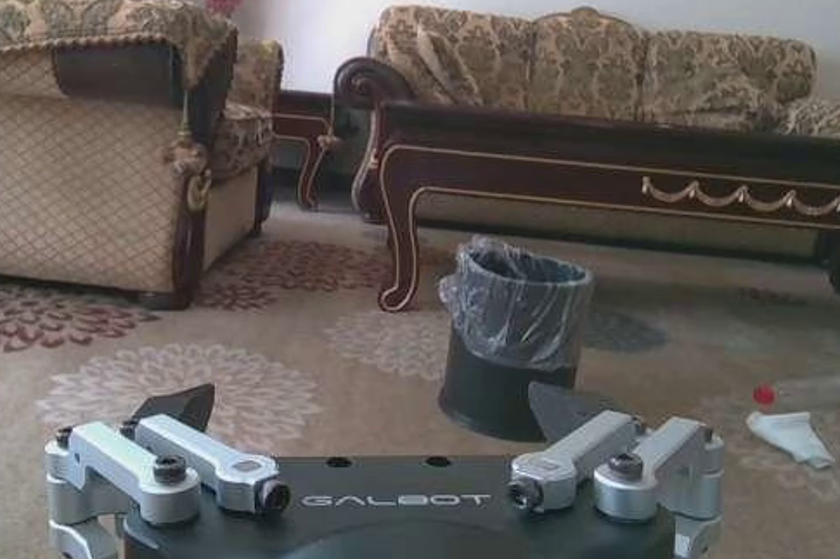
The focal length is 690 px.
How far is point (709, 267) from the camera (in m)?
2.584
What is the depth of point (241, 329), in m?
1.492
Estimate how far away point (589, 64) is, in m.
3.263
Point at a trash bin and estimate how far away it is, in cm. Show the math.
Pixel: (518, 305)
Edges: (453, 330), (577, 354)
Size in the image = √((577 − 453)² + (354 − 330)²) = 126 px
Physical size ≈ 19.5 cm
Distance = focal length × physical size / size in the image = 690 × 19.5 / 126 = 106.8 cm
